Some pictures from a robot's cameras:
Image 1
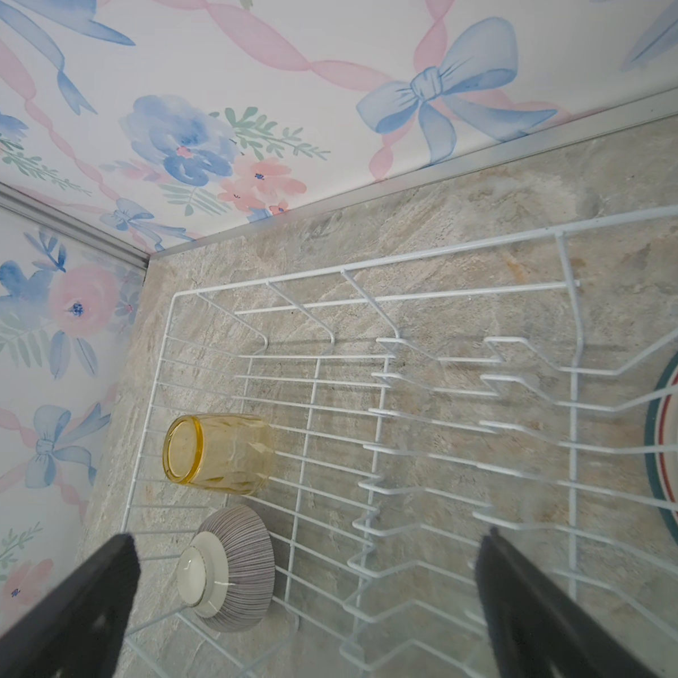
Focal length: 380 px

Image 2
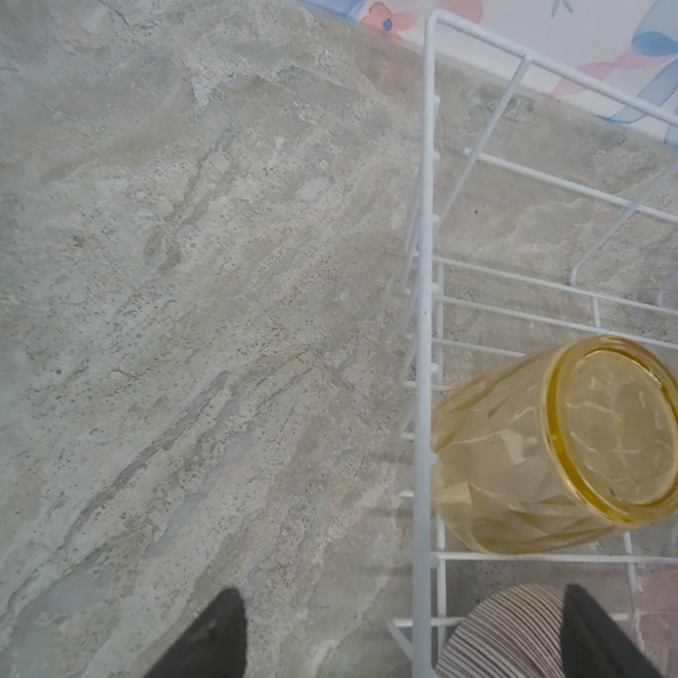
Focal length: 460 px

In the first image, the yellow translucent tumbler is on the left.
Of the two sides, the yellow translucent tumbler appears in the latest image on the right.
